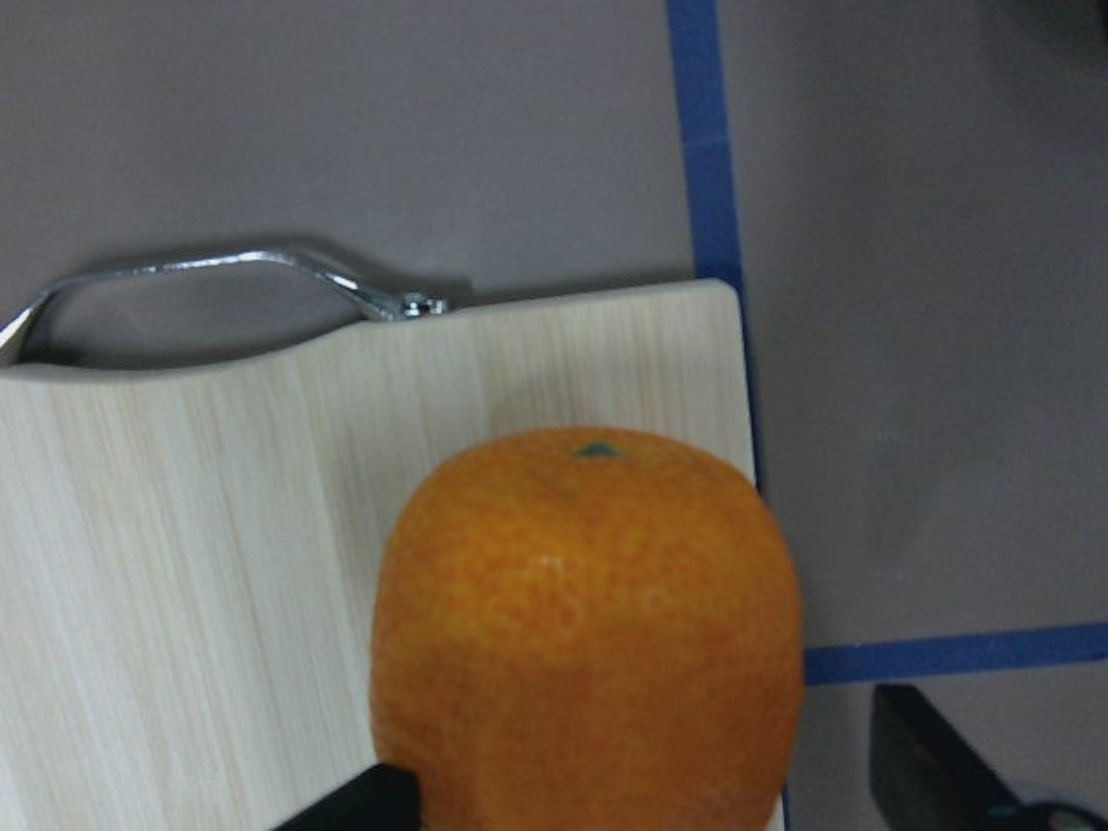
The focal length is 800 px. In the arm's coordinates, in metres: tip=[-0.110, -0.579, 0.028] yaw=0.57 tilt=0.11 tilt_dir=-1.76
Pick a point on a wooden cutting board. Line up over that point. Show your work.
Wooden cutting board: at (173, 553)
Spot straight below the gripper: (621, 635)
Error right in the picture ≈ -0.102 m
Error up in the picture ≈ 0.024 m
Picture right, in the arm's axes = (cos(yaw), sin(yaw)) = (cos(0.57), sin(0.57)) = (0.842, 0.540)
Picture up, in the arm's axes = (-sin(yaw), cos(yaw)) = (-0.540, 0.842)
Move = error right · picture right + error up · picture up = -0.102 · (0.842, 0.540) + 0.024 · (-0.540, 0.842) = (-0.099, -0.035) m
Goal = tip + move = (-0.110, -0.579) + (-0.099, -0.035) = (-0.209, -0.614) m
Length of the move = √((-0.099)² + (-0.035)²) = 0.105 m
Lined up to begin with (within 0.02 m)? 0.105 ≥ 0.02, so no
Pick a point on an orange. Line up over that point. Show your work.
Orange: at (589, 625)
Spot straight below the gripper: (621, 635)
Error right in the picture ≈ -0.004 m
Error up in the picture ≈ 0.034 m
Picture right, in the arm's axes = (cos(yaw), sin(yaw)) = (cos(0.57), sin(0.57)) = (0.842, 0.540)
Picture up, in the arm's axes = (-sin(yaw), cos(yaw)) = (-0.540, 0.842)
Move = error right · picture right + error up · picture up = -0.004 · (0.842, 0.540) + 0.034 · (-0.540, 0.842) = (-0.022, 0.026) m
Goal = tip + move = (-0.110, -0.579) + (-0.022, 0.026) = (-0.132, -0.553) m
Length of the move = √((-0.022)² + 0.026²) = 0.034 m
Lined up to begin with (within 0.02 m)? 0.034 ≥ 0.02, so no
